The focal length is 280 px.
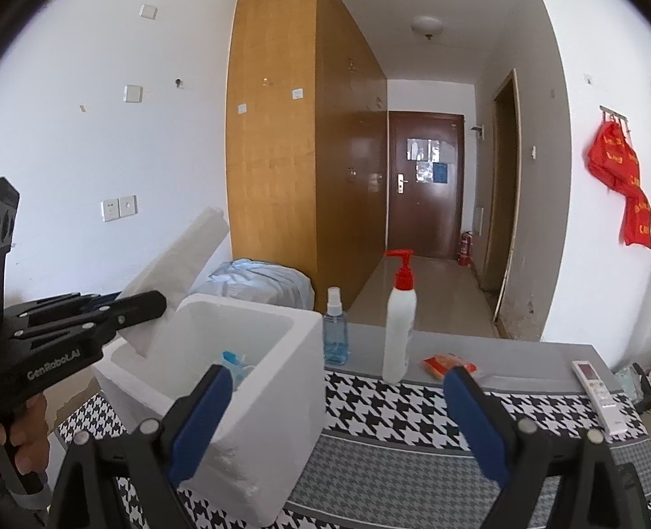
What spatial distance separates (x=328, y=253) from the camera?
168.1 cm

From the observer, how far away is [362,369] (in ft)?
1.363

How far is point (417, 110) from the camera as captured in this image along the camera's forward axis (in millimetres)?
3184

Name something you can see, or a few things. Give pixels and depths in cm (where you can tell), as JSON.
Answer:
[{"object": "blue spray bottle", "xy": [335, 329], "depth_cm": 42.4}, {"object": "white foam box", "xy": [255, 413], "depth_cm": 15.8}, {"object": "red-orange packet", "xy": [448, 365]}, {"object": "white remote", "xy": [600, 397]}, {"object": "black-and-white houndstooth cloth", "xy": [405, 417], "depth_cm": 31.2}]

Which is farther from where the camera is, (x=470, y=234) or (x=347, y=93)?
(x=470, y=234)

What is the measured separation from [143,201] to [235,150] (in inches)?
25.79

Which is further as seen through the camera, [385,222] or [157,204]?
[385,222]

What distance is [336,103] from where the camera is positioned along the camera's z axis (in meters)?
1.530

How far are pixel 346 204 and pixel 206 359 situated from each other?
1.723 meters

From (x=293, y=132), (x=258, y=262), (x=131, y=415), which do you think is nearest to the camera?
(x=131, y=415)

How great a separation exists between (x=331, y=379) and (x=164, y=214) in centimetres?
117.6

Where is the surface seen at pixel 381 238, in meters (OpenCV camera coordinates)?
(0.725, -0.339, 3.535)

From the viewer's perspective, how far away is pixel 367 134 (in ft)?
7.699

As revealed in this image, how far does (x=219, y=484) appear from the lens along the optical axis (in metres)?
0.143

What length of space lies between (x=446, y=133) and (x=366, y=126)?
154.2 centimetres

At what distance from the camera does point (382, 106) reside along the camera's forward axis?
294.4 cm

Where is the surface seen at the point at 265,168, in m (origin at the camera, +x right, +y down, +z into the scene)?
(-0.333, -0.533, 1.455)

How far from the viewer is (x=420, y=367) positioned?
0.409 metres
